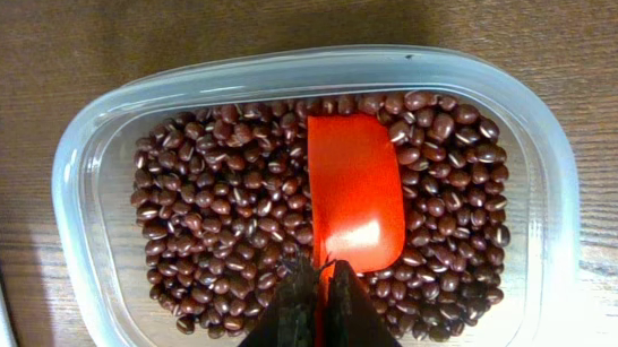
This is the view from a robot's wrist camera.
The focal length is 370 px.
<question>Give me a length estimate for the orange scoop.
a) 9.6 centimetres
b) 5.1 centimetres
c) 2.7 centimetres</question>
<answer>b</answer>
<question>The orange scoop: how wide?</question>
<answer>2.9 centimetres</answer>
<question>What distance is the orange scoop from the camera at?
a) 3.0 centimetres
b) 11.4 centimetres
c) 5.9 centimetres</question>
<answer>b</answer>
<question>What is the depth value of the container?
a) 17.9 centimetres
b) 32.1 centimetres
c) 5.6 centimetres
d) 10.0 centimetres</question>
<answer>d</answer>
